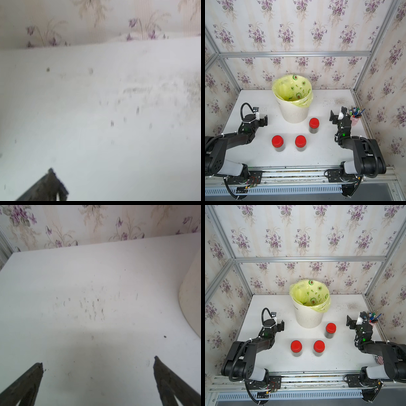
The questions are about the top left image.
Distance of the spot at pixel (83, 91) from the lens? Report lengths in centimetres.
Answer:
38.1 centimetres
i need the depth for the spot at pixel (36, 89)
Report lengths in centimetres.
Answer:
41.2 centimetres
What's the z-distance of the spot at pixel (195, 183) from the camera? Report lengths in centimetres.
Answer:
23.0 centimetres
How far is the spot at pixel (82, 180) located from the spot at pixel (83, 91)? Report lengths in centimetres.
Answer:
14.5 centimetres
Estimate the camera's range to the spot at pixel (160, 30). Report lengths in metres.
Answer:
0.486 metres
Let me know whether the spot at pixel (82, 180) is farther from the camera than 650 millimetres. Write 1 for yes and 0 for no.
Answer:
0
